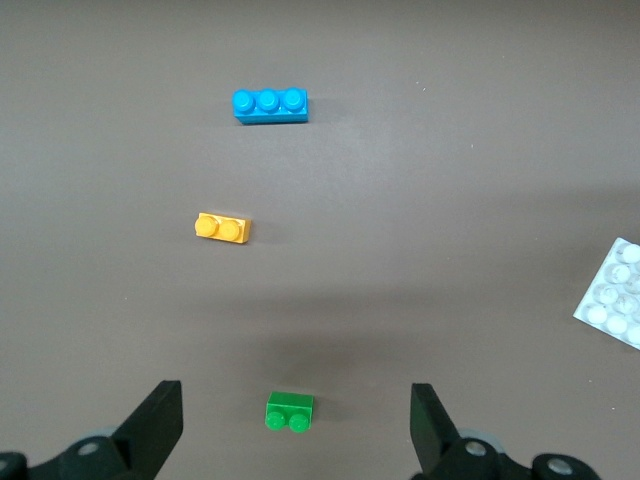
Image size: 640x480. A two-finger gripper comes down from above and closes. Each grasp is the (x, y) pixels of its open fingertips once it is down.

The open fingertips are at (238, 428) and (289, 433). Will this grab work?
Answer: No

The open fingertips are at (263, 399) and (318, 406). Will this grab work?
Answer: Yes

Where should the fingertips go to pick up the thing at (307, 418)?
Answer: [[261, 407], [317, 414]]

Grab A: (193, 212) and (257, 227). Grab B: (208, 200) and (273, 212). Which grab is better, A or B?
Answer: A

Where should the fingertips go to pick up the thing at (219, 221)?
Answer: [[221, 245], [227, 209]]

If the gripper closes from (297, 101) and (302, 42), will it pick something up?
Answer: No

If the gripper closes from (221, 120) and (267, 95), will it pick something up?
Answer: No

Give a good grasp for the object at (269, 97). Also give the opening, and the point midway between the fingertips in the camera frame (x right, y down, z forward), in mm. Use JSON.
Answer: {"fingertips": [[267, 78], [276, 135]], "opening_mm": 74, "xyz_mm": [-68, -181, 508]}

